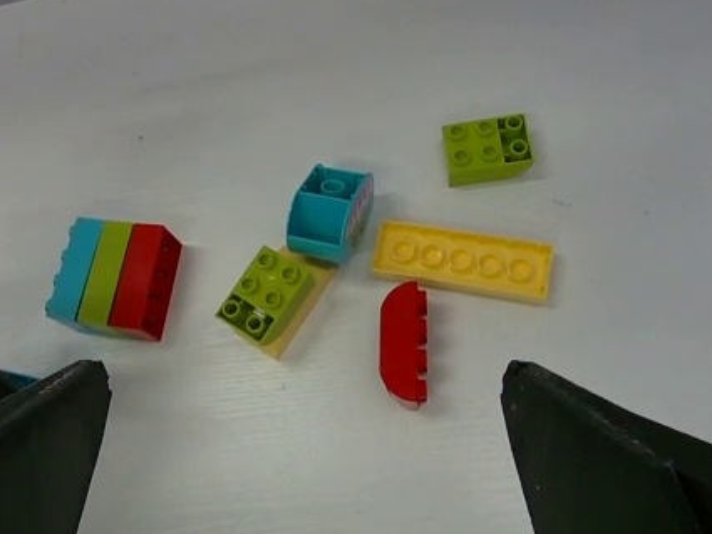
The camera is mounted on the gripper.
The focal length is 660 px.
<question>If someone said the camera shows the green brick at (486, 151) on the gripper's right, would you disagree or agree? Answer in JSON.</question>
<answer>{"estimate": "agree"}</answer>
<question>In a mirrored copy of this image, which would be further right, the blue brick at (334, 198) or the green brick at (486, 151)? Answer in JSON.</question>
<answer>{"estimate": "the blue brick"}</answer>
